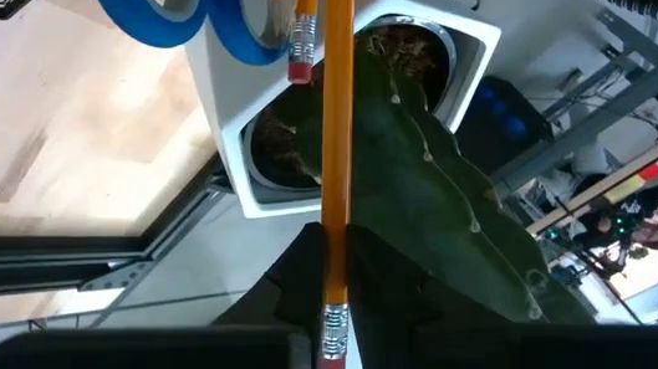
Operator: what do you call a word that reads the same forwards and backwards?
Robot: it's called a palindrome.
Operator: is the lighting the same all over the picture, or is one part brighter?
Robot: it's uneven, with the pale wood surface on the left much brighter than the darker area on the right.
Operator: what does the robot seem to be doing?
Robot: it seems to be picking up or placing a pencil near a white holder with round openings.
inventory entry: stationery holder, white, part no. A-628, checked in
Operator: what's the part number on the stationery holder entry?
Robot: the part number is A-628.
Operator: In three-dimensional space, how far apart are pixel [534, 183] and the pink eraser at [299, 66]? Round it.
Robot: Approximately 108 in.
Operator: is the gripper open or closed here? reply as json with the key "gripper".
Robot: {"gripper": "closed"}
Operator: what depth is the pink eraser at [299, 66] at
Round it.
Robot: Around 5 in.
